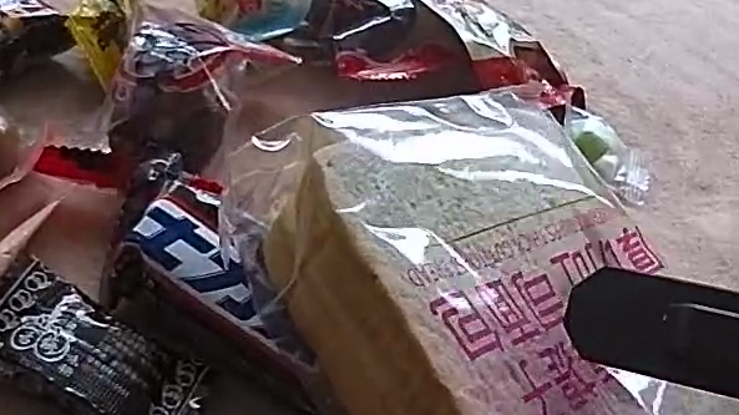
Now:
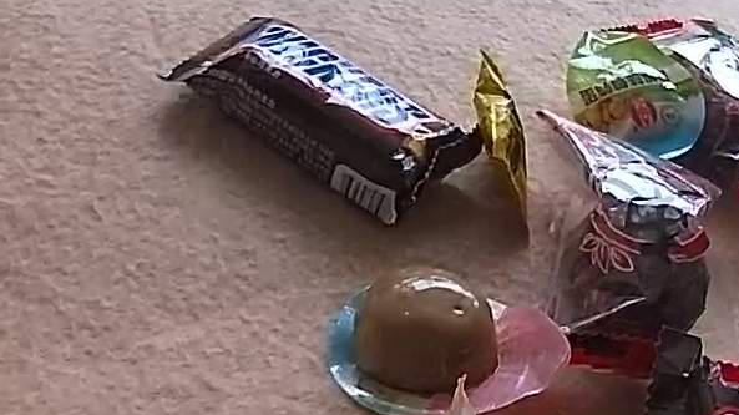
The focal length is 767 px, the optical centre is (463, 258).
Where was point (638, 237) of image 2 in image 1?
[141, 73]
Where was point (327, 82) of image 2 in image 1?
out of view
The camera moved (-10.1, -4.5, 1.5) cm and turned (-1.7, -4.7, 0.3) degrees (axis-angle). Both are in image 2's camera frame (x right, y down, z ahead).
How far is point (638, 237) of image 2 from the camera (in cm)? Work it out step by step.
Same point in image 1: (141, 73)
Lens distortion: too large to triangulate
Depth ≈ 16.0 cm
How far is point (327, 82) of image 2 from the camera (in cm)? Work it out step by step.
Same point in image 1: out of view, so can't triangulate
Depth ≈ 17.5 cm
